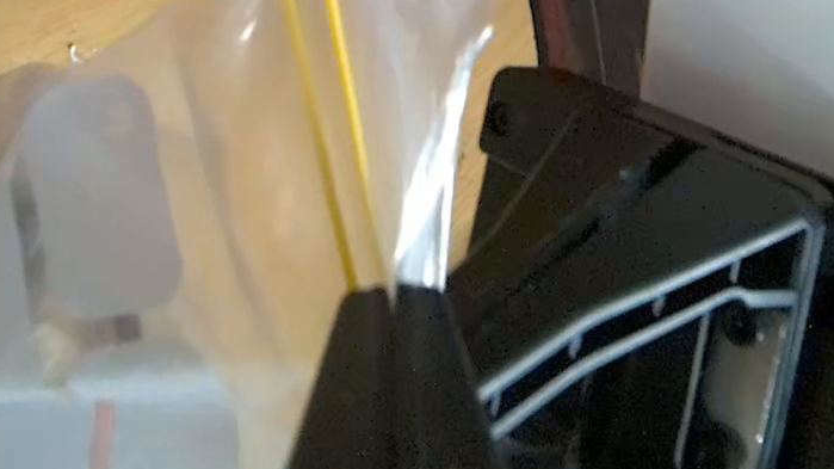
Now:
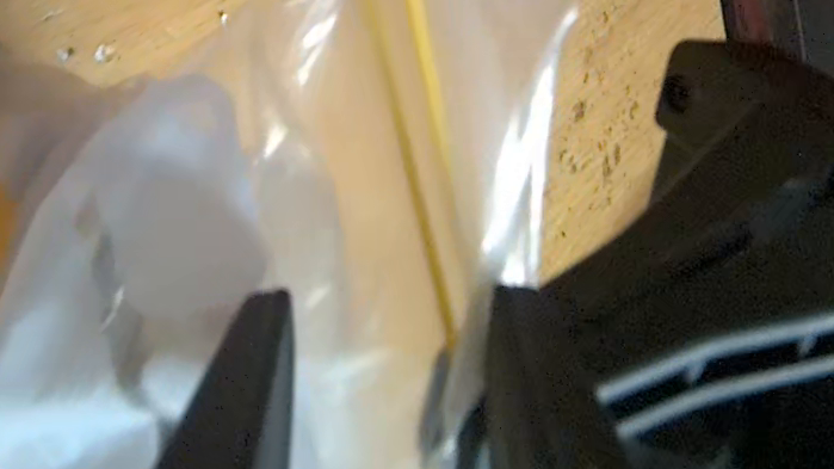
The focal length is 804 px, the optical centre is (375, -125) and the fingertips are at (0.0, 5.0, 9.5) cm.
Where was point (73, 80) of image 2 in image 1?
out of view
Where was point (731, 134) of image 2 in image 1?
[563, 141]
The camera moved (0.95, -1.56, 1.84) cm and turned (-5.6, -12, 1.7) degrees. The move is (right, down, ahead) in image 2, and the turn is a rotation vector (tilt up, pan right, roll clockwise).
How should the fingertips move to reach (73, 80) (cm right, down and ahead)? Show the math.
In image 1: out of view, so can't triangulate
Depth by eye ~ 22.3 cm
Right of the camera ~ -8.4 cm
Down from the camera ~ 5.3 cm
Offset = (right, down, depth) - fingertips = (-8.4, 5.3, 22.3) - (0.0, 5.0, 9.5) = (-8.4, 0.3, 12.8) cm
Between the fingers? no
